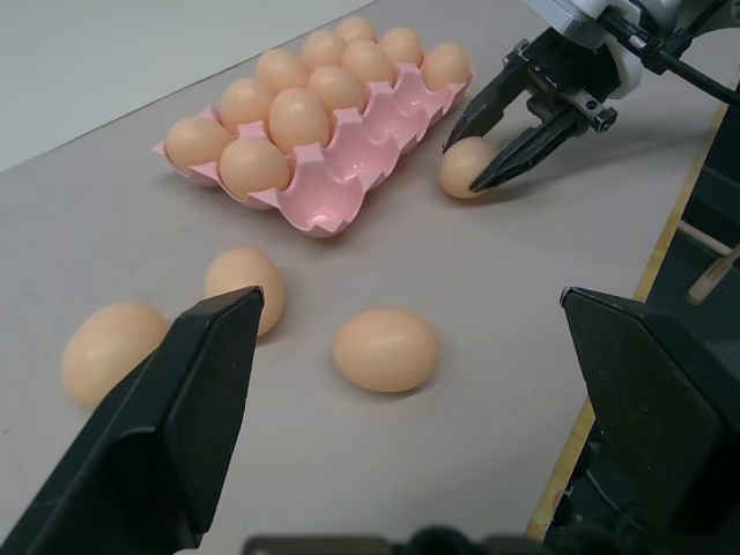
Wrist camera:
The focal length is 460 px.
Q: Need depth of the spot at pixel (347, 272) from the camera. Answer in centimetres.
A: About 26.0 centimetres from the camera.
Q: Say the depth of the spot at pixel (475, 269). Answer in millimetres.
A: The spot at pixel (475, 269) sits about 264 millimetres away.
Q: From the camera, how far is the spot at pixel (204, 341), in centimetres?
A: Maybe 7.1 centimetres.
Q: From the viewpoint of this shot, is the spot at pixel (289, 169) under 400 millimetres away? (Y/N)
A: Y
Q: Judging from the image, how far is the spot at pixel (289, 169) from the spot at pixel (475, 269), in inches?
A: It's about 5.0 inches.
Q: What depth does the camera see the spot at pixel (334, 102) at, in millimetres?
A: It's 304 millimetres away.
